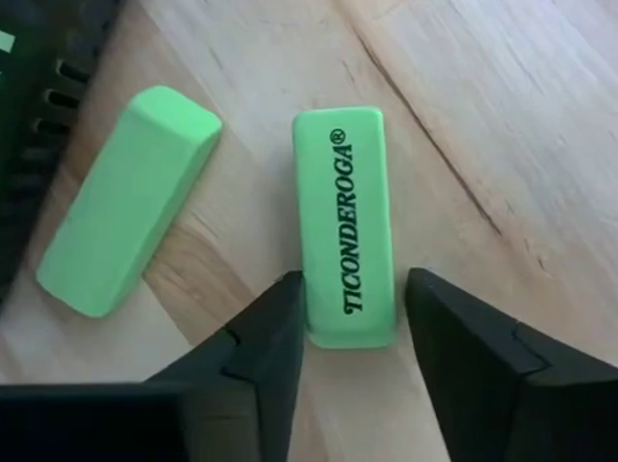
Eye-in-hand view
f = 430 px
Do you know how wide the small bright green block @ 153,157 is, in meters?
0.022 meters
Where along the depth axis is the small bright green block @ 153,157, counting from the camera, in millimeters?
105 millimeters
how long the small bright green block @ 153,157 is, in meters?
0.060 meters
